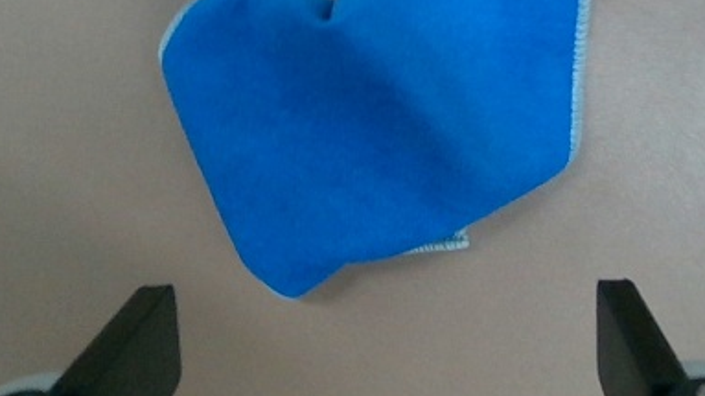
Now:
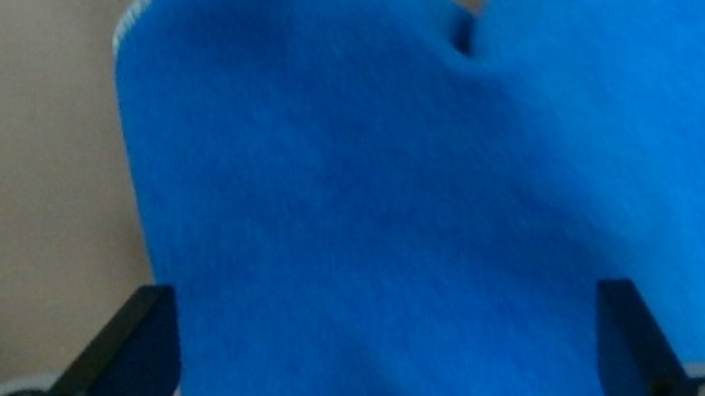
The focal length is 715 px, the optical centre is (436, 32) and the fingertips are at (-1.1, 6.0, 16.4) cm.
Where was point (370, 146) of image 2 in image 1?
[301, 80]
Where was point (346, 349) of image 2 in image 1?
[310, 190]
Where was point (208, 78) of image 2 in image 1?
[212, 64]
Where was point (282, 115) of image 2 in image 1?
[254, 75]
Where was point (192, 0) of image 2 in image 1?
[196, 25]
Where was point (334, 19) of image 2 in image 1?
[267, 17]
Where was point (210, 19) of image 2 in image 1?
[207, 32]
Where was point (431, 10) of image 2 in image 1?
[314, 2]
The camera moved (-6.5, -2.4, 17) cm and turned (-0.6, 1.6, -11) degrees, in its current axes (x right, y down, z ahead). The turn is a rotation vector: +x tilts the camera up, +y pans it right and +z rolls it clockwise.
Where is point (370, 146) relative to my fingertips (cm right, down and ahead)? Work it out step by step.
Match in image 1: (301, 80)
Lens distortion: small
Without the rotation = (301, 80) rotated by (0.6, -1.6, 11) degrees = (274, 44)
Shift in y = 44 - 146 = -102 px
Pixels from centre = 44 - 32 = 12 px
Depth = (focal length · move down - pixels from centre · move ahead) / shift = (715 · (-2.4) - 12 · 17) / (-102) = (-1716 - 204) / (-102) = -1920 / (-102) = 18.8 cm
Right of the camera = (x - centre x) · depth / focal length = (370 - 436) · 18.8 / 715 = -1.7 cm
Down from the camera = (y - centre y) · depth / focal length = (146 - 32) · 18.8 / 715 = 3.0 cm
Offset = (right, down, depth) - fingertips = (-1.7, 3.0, 18.8) - (-1.1, 6.0, 16.4) = (-0.6, -3.0, 2.4) cm
Would closing now pinch that exact spot? no
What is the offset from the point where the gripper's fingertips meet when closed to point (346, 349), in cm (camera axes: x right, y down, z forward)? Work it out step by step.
Match in image 1: (310, 190)
Lens distortion: small
Without the rotation = (310, 190) rotated by (0.6, -1.6, 11) degrees = (262, 154)
Shift in y = 154 - 349 = -195 px
Pixels from centre = 154 - 32 = 122 px
Depth = (focal length · move down - pixels from centre · move ahead) / shift = (715 · (-2.4) - 122 · 17) / (-195) = (-1716 - 2074) / (-195) = -3790 / (-195) = 19.4 cm
Right of the camera = (x - centre x) · depth / focal length = (346 - 436) · 19.4 / 715 = -2.4 cm
Down from the camera = (y - centre y) · depth / focal length = (349 - 32) · 19.4 / 715 = 8.6 cm
Offset = (right, down, depth) - fingertips = (-2.4, 8.6, 19.4) - (-1.1, 6.0, 16.4) = (-1.3, 2.6, 3.0) cm
Would closing now pinch that exact spot? no
